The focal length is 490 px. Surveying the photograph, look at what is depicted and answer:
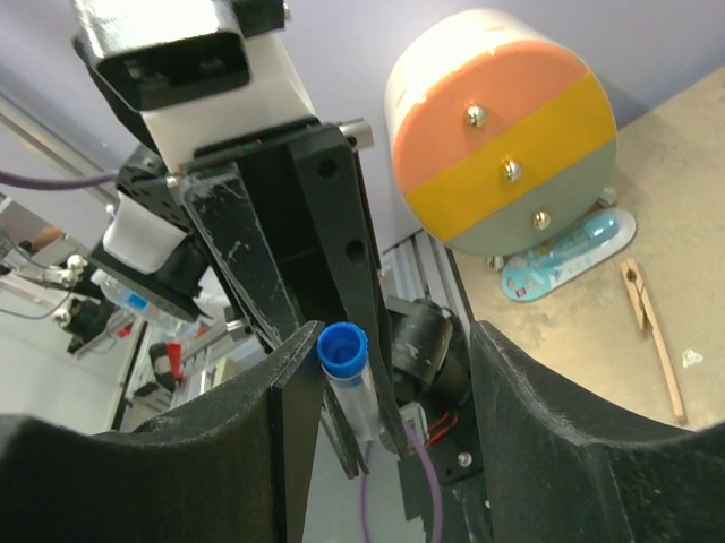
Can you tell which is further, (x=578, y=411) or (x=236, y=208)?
(x=236, y=208)

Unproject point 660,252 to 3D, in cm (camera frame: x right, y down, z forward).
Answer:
(31.2, -2.0, 48.8)

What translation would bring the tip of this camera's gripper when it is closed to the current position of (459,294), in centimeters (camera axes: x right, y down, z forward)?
(11.7, 1.3, 49.0)

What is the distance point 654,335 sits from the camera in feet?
1.415

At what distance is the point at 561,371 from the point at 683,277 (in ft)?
0.496

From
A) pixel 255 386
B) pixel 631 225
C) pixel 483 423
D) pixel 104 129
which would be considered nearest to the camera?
pixel 255 386

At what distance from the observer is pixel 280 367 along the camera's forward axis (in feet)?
0.343

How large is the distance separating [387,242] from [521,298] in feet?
0.896

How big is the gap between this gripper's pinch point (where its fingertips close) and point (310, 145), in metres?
0.075

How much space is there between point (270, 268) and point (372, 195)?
55.5 cm

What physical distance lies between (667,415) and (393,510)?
0.930 feet

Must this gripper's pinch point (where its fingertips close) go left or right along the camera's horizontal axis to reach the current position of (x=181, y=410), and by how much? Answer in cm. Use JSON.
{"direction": "left", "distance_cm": 4.1}

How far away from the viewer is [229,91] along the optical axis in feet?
0.575

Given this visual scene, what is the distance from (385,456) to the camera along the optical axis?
1.818 ft

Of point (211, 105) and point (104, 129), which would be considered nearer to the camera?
point (211, 105)

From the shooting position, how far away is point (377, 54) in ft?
1.945

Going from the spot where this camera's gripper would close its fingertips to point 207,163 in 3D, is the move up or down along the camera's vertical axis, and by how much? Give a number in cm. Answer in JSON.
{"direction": "up", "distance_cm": 5.6}

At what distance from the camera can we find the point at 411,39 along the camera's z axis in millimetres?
582

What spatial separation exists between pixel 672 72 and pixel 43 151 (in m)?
0.799

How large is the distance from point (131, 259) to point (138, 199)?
0.174 m

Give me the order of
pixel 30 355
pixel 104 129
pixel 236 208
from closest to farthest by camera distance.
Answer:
pixel 236 208 < pixel 104 129 < pixel 30 355

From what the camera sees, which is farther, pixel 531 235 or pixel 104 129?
pixel 104 129

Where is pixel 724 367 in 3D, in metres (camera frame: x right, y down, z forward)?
(0.306, 0.081, 0.388)

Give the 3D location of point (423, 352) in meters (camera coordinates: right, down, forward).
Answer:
(0.056, 0.075, 0.449)

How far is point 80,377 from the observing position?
2732 mm

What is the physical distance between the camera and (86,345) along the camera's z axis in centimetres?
147.7

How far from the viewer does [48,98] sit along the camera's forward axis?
1.997 ft
